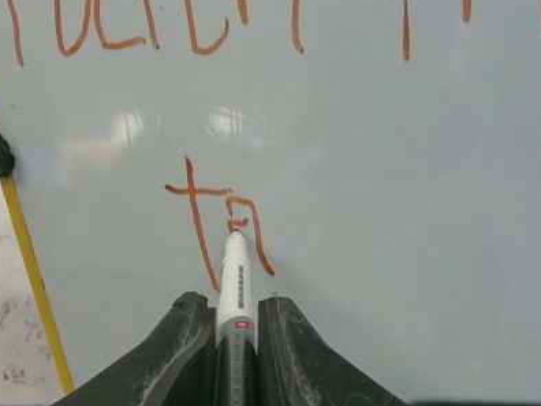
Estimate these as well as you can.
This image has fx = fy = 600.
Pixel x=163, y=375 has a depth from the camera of nine centimetres.
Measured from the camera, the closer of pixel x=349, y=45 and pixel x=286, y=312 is pixel x=286, y=312.
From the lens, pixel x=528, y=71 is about nineteen centimetres away.
